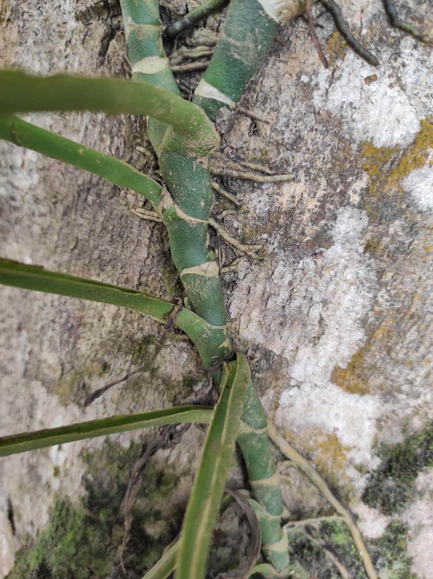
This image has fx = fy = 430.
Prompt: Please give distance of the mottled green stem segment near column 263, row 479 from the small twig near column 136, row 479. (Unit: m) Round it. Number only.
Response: 0.08

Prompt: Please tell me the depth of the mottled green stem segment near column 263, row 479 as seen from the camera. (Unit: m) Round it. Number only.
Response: 0.28

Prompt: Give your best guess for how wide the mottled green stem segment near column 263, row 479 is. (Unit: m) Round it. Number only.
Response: 0.02

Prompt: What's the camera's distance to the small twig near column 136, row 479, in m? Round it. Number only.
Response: 0.27

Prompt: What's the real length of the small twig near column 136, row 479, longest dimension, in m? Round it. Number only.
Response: 0.09

